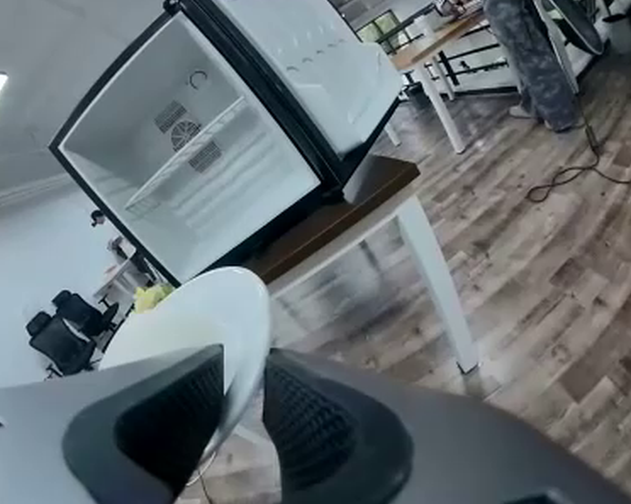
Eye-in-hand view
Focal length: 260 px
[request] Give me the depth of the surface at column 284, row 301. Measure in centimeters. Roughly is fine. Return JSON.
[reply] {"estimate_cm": 176}
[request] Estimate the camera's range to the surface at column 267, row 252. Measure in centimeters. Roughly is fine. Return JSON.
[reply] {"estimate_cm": 51}
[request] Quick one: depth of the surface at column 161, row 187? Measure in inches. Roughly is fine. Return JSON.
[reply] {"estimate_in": 24}
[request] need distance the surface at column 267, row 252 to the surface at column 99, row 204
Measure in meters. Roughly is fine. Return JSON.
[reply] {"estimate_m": 0.38}
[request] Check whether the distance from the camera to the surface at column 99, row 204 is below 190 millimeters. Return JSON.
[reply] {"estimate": false}
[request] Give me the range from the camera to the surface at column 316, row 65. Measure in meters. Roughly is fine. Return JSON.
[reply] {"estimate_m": 0.44}
